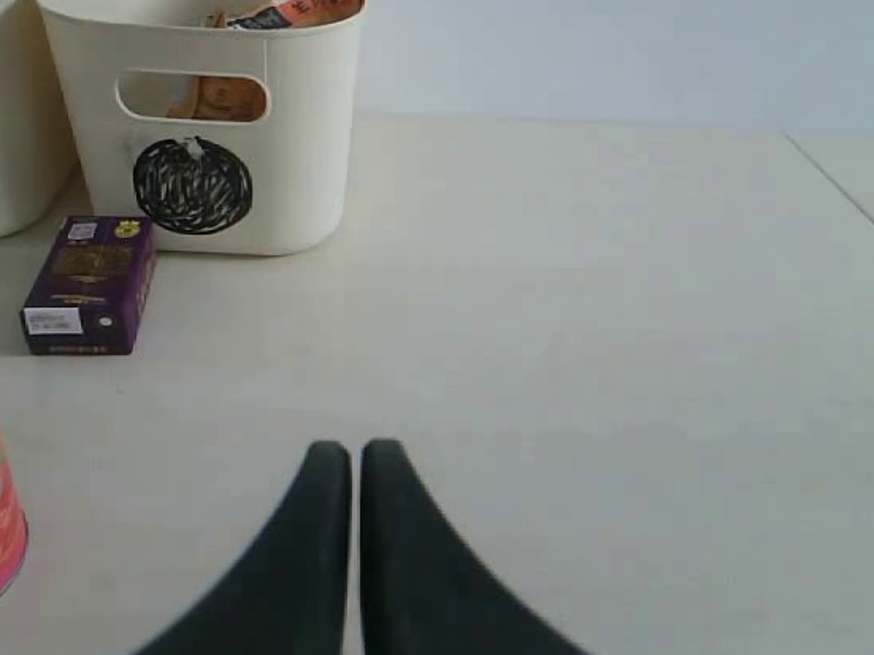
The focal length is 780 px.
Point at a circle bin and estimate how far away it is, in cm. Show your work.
Pixel: (254, 187)
Endpoints: (65, 96), (352, 96)
Size in pixels = 352 - 65 = 287 px
True size: about 15.4 cm
Distance = focal length * true size / size in pixels = 780 * 15.4 / 287 = 41.9 cm
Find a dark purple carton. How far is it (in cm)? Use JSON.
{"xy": [81, 310], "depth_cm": 38.2}
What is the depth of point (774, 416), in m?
0.379
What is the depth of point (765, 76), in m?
0.633
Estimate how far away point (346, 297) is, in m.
0.446
